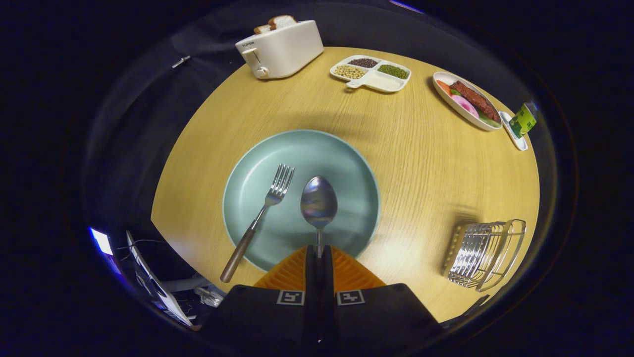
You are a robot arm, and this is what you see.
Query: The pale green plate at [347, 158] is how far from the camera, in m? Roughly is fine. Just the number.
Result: 0.20
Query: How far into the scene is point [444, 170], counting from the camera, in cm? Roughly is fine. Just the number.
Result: 19
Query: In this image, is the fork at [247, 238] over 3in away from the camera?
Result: yep
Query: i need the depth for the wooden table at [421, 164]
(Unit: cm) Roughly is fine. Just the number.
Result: 20
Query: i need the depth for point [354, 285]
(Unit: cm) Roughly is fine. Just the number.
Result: 8
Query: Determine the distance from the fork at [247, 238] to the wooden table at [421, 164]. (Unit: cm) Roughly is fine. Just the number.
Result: 26
